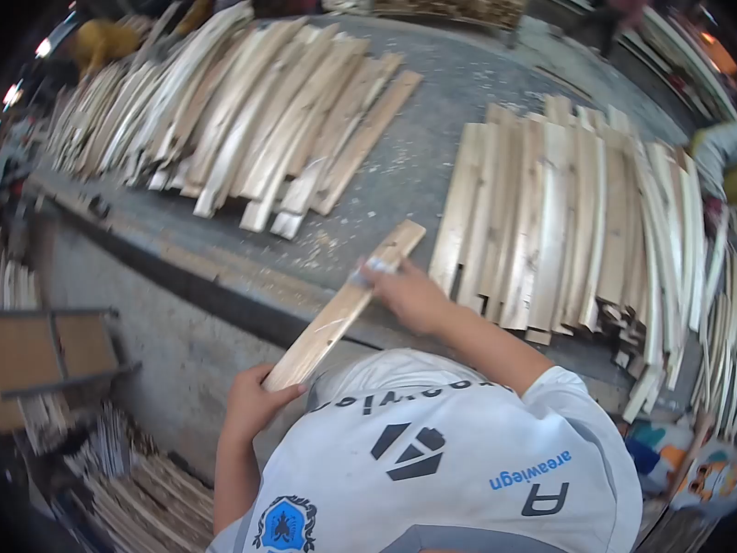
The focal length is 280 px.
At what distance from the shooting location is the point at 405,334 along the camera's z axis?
0.553 meters

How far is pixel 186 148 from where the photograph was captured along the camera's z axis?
46.6 centimetres

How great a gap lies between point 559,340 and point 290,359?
0.556m

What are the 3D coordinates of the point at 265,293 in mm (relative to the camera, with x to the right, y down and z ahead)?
(-220, 33, 577)

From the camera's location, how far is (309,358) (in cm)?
39.9

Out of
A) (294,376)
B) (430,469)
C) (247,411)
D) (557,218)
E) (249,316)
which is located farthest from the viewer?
(249,316)

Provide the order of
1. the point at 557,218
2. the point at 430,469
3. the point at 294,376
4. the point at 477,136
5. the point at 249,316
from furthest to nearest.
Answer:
the point at 249,316 → the point at 477,136 → the point at 557,218 → the point at 294,376 → the point at 430,469

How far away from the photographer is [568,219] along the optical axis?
0.445m

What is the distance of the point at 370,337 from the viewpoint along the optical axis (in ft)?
1.848

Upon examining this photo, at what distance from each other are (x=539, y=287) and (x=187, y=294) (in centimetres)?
166.0

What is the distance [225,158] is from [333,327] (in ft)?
1.277

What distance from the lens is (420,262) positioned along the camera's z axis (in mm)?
561

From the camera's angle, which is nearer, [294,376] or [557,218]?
[294,376]

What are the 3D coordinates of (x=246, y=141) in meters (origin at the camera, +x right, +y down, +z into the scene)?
(-0.250, -0.277, 0.491)

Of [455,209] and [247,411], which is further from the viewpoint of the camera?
[455,209]

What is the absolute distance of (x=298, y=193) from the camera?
1.768ft

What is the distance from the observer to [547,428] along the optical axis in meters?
0.176

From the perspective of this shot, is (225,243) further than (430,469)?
Yes

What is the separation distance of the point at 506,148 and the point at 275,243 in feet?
1.761

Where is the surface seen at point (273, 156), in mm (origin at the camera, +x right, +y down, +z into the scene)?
(-188, -239, 504)

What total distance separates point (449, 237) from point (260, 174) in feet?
1.284

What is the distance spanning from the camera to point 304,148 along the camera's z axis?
0.530 m

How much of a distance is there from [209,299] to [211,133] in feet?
3.781
